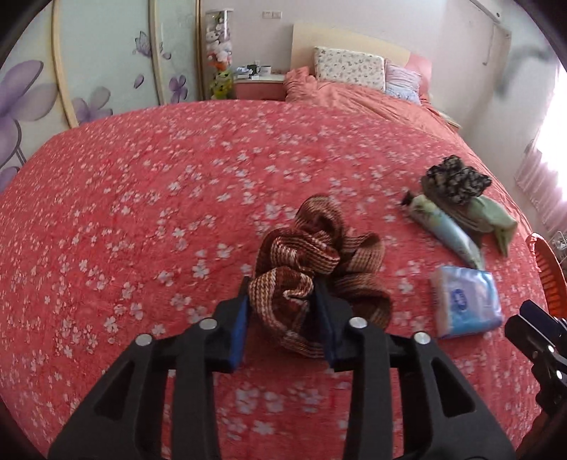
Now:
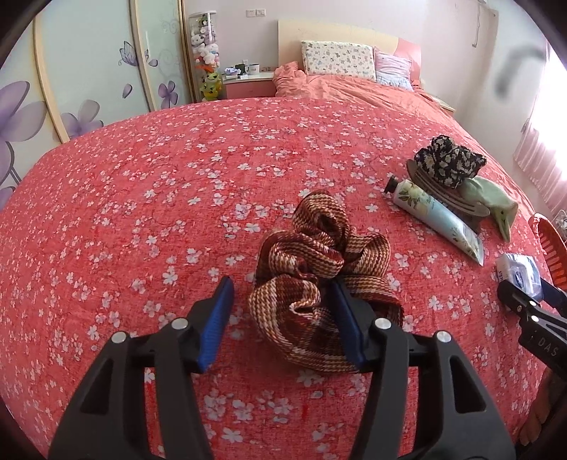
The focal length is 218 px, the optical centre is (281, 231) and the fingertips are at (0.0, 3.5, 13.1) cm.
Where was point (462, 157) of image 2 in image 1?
[470, 177]
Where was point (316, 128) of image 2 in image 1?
[336, 138]
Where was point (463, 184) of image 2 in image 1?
[469, 202]
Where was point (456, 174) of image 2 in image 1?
[464, 192]
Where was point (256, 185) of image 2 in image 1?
[284, 187]
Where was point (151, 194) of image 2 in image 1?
[176, 187]
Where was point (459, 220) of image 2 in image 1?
[465, 235]
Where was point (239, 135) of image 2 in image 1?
[263, 137]
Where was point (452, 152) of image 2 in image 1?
[461, 171]
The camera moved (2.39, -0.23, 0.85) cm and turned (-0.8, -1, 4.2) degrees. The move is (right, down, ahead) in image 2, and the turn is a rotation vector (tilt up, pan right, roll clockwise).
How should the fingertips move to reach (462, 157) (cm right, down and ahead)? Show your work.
Same point in image 1: (470, 177)
Lens distortion: too large to triangulate
Depth: about 15.9 cm
Right of the camera: about 18.8 cm
Down from the camera: about -7.6 cm
From the fingertips = (right, down, depth) - fingertips = (18.8, -7.6, 15.9) - (0.0, 3.5, 13.1) = (18.8, -11.1, 2.8) cm
Is that point where the fingertips would close? no
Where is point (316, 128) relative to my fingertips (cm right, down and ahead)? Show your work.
Same point in image 1: (336, 138)
Lens distortion: too large to triangulate
Depth: about 25.0 cm
Right of the camera: about 4.3 cm
Down from the camera: about -12.8 cm
From the fingertips = (right, down, depth) - fingertips = (4.3, -12.8, 25.0) - (0.0, 3.5, 13.1) = (4.3, -16.3, 11.9) cm
Is that point where the fingertips would close? no
